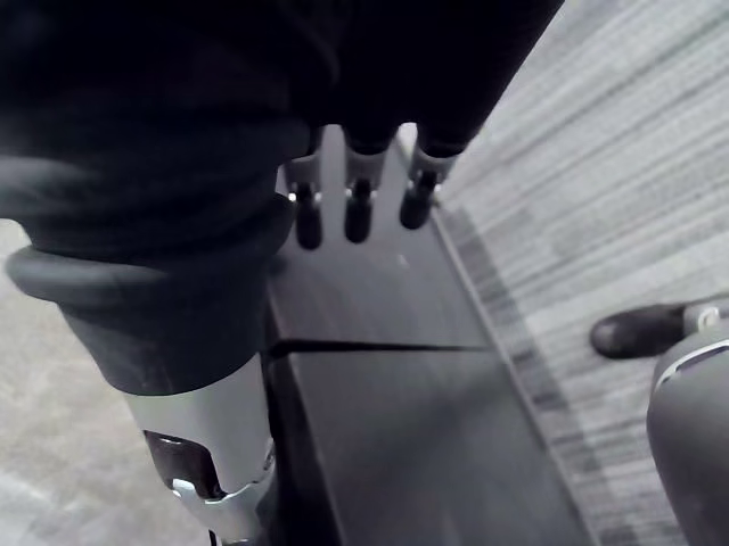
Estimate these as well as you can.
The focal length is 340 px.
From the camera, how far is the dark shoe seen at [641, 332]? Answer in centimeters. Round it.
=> About 48 centimeters from the camera.
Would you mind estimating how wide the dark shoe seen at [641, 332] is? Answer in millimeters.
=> My estimate is 66 millimeters.
